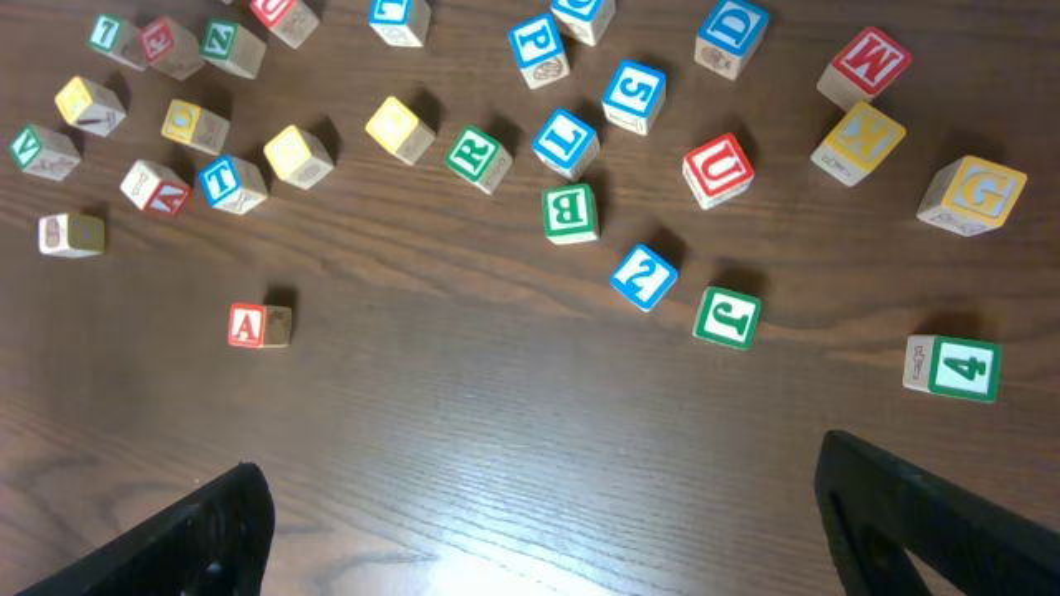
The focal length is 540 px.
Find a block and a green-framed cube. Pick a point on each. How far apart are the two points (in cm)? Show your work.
Block: at (867, 134), depth ≈ 29.0 cm
Green-framed cube: at (731, 308), depth ≈ 30.2 cm
Offset across the image ≈ 11.8 cm
Depth offset = 30.2 − 29.0 = 1.2 cm
Total distance = √(offset across the image² + depth offset²) = √(11.8² + 1.2²) = 11.9 cm
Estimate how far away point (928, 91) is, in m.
0.31
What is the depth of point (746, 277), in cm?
33.0
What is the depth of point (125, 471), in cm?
43.7
